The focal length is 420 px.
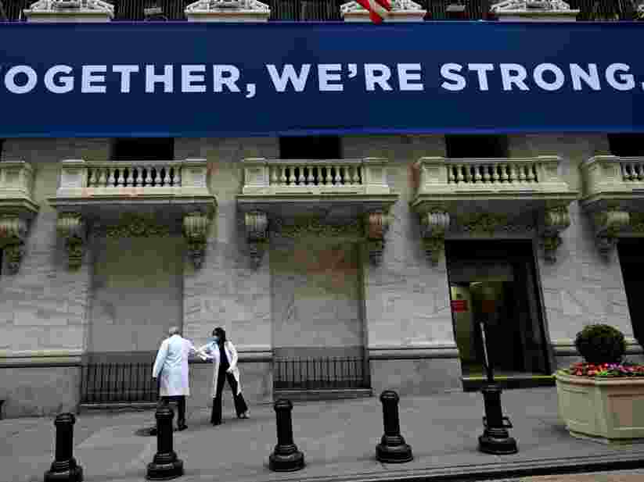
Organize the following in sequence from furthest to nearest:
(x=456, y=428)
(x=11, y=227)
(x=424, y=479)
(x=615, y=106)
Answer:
(x=615, y=106) → (x=11, y=227) → (x=456, y=428) → (x=424, y=479)

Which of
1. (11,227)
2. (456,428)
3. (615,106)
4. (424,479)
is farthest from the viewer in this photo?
(615,106)

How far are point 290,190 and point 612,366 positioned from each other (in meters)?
7.89

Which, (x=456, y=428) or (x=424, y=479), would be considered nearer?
(x=424, y=479)

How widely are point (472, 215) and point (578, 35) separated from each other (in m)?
6.64

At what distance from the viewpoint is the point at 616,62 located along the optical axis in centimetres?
1315

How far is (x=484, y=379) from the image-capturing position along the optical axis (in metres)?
11.8

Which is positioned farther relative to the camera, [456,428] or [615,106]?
[615,106]

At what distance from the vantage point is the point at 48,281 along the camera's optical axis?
36.9ft

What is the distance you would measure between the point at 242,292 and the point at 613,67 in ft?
42.6

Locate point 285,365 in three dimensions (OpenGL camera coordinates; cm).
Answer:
(-104, -347, -1174)

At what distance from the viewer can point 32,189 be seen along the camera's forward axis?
11640 millimetres

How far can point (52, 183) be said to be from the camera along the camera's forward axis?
1180cm

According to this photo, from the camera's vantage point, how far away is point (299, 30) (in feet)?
41.8

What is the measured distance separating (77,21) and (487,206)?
539 inches

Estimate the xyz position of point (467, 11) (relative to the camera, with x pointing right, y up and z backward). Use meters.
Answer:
(5.09, 8.07, -14.97)

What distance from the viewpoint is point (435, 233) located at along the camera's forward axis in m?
12.0

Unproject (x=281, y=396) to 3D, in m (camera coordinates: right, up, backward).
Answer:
(-1.09, -4.11, -11.09)

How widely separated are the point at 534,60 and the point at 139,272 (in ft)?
43.8

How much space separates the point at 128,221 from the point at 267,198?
4.07 m

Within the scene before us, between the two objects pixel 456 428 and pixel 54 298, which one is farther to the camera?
pixel 54 298

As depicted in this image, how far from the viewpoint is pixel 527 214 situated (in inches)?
502

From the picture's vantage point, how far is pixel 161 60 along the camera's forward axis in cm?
1222
